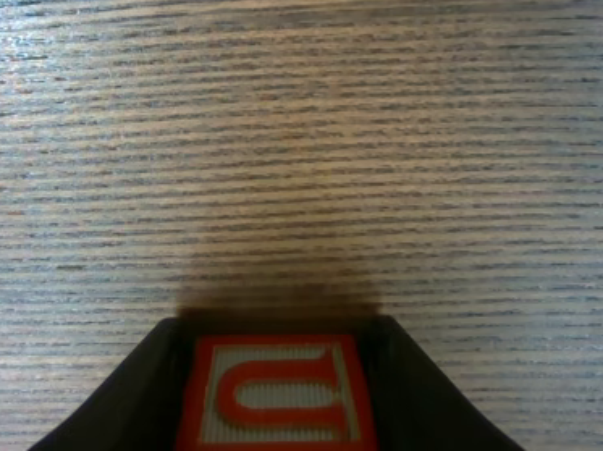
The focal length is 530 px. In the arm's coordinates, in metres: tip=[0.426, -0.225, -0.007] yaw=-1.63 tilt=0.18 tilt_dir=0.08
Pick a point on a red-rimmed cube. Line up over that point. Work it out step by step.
Red-rimmed cube: at (277, 396)
Going straight down, the gripper lands at: (274, 347)
Error right in the image ≈ 0.001 m
Error up in the image ≈ 0.001 m
Image right, in the arm's axes = (cos(yaw), sin(yaw)) = (cos(-1.63), sin(-1.63)) = (-0.059, -0.998)
Image up, in the arm's axes = (-sin(yaw), cos(yaw)) = (0.998, -0.059)
Move = error right · image right + error up · image up = 0.001 · (-0.059, -0.998) + 0.001 · (0.998, -0.059) = (0.001, -0.001) m
Goal = tip + move = (0.426, -0.225) + (0.001, -0.001) = (0.427, -0.226) m
Length of the move = √(0.001² + (-0.001)²) = 0.001 m
Lined up already (within 0.02 m)? 0.001 < 0.02, so yes
